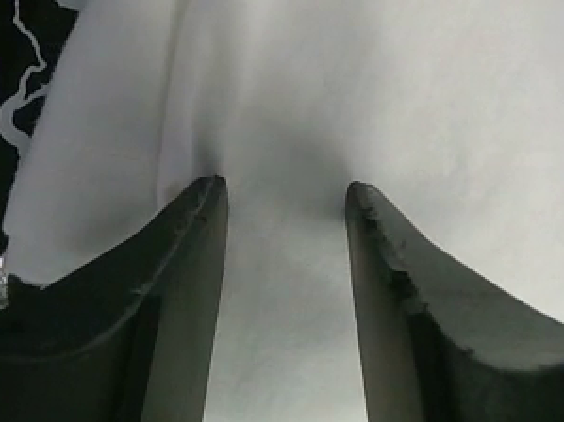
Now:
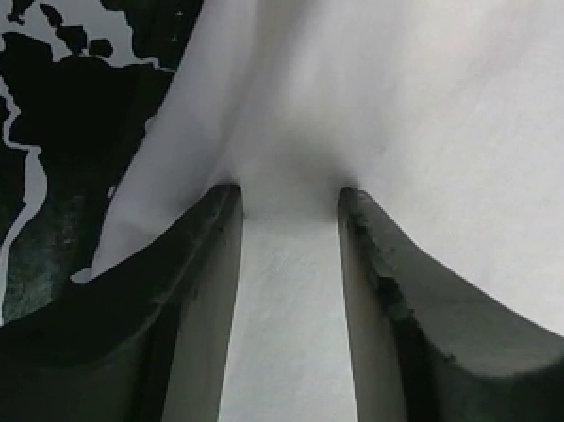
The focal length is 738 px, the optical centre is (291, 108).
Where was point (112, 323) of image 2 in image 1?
on the gripper
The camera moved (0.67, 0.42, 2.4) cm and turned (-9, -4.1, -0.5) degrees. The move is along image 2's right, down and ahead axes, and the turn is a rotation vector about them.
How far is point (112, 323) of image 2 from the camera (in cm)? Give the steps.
In image 1: it moves with the camera, so can't triangulate
Depth by eye ≈ 7.8 cm
